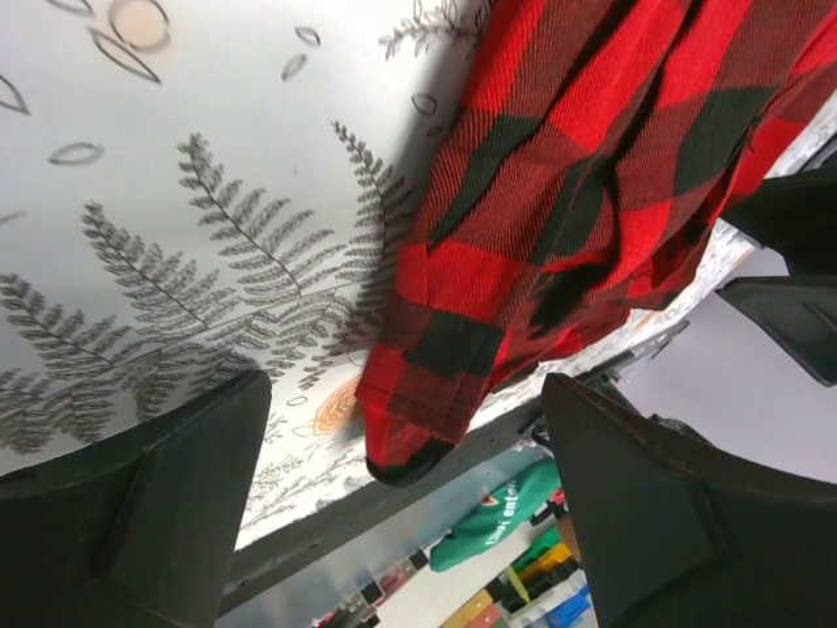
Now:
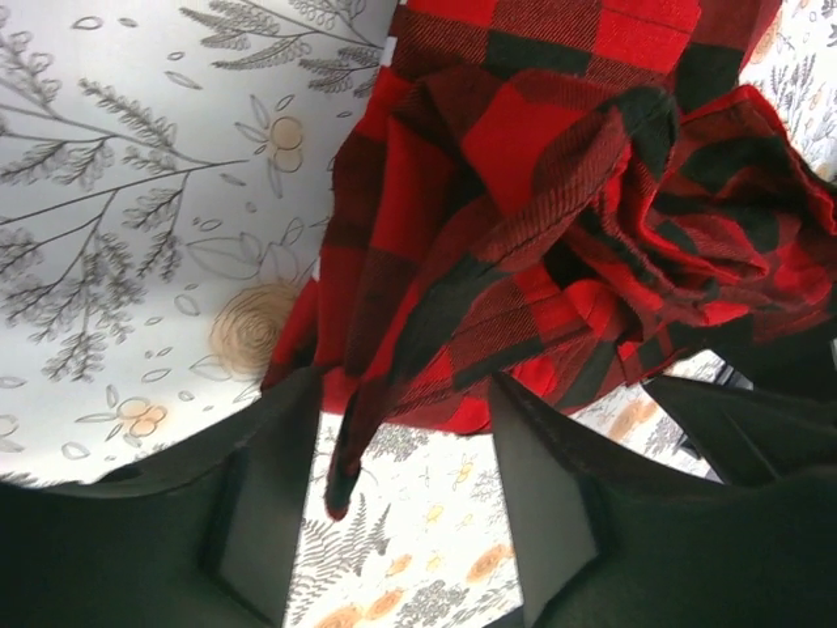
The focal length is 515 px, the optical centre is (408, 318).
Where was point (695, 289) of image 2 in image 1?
moved
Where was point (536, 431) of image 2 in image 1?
on the gripper
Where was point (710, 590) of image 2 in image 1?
on the gripper
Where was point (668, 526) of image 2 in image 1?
on the gripper
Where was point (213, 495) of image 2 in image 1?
on the gripper
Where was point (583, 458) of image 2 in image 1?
on the gripper
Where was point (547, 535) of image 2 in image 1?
on the gripper
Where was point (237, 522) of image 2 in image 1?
on the gripper
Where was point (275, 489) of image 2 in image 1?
on the gripper
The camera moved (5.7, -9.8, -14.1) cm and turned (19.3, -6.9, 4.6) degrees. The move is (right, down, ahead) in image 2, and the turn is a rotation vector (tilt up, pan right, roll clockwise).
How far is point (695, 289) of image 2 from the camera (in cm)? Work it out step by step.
Match in image 1: it moved, so can't triangulate
Depth by eye ~ 16.5 cm
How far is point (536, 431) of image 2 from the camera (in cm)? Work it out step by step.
Match in image 1: it moves with the camera, so can't triangulate
Depth by eye ~ 9.7 cm
